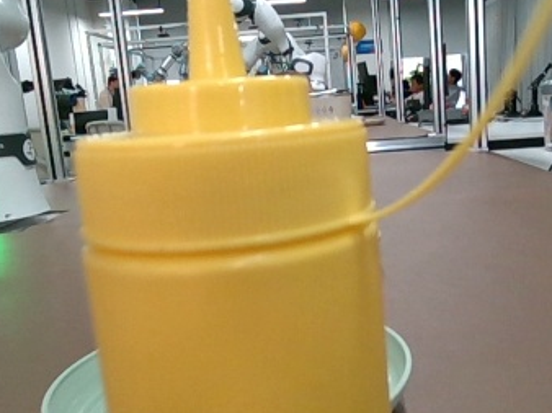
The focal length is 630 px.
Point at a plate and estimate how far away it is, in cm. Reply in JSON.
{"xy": [75, 402], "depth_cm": 33.8}
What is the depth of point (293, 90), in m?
0.12
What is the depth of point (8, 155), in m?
1.03
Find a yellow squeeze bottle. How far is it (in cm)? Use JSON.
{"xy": [235, 273], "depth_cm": 10.8}
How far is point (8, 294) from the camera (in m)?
0.63
